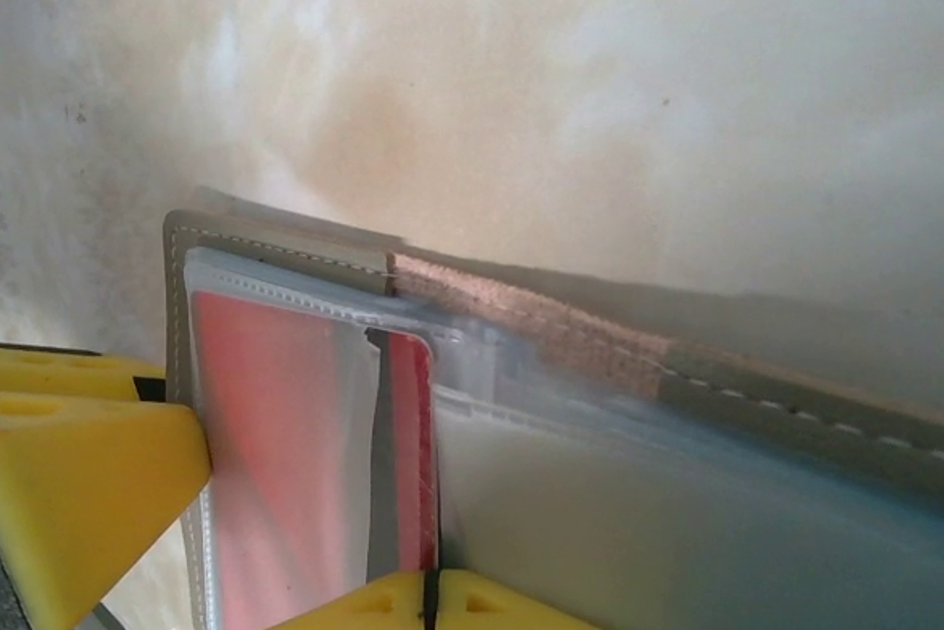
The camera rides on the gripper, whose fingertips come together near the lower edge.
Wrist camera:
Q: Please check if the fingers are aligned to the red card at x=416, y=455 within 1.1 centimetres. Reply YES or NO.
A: NO
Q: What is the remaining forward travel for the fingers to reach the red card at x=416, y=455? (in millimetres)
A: It's 6 millimetres.
